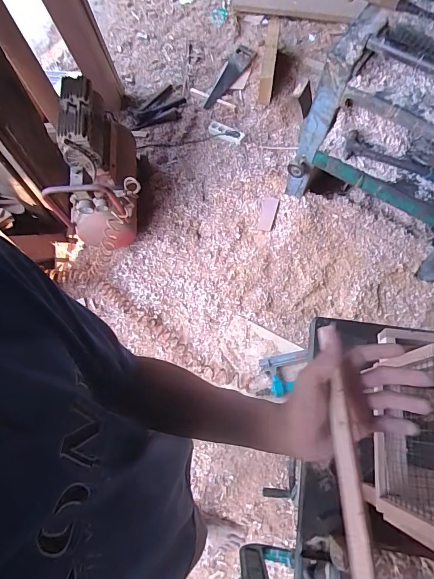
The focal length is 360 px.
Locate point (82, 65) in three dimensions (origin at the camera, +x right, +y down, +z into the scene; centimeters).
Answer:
(-63.5, -105.3, 171.3)

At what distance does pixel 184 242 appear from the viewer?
5.235 ft

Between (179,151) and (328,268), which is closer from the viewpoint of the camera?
(328,268)

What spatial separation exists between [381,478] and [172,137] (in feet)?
6.233

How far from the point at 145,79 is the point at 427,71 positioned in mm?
1933

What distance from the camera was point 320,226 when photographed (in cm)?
146.0

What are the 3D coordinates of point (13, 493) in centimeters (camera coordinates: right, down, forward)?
(-11.8, 11.8, 21.1)

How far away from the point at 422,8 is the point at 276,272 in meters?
0.920

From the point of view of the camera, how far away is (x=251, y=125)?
2006 mm

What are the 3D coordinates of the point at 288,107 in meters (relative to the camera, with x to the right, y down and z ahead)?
(0.391, -0.996, 1.988)

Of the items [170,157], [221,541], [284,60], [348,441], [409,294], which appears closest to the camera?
[348,441]

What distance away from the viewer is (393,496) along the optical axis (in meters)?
0.535

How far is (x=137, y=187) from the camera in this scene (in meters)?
1.345

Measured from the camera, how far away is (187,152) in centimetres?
191.6

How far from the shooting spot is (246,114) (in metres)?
2.034

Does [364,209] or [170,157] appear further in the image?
[170,157]

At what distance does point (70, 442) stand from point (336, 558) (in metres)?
0.531

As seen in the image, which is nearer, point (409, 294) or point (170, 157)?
point (409, 294)

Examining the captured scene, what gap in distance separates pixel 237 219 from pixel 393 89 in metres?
0.780

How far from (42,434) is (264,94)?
7.248 feet

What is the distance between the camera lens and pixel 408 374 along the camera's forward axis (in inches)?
14.01

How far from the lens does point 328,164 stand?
1061 millimetres

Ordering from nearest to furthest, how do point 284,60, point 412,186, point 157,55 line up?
point 412,186
point 284,60
point 157,55
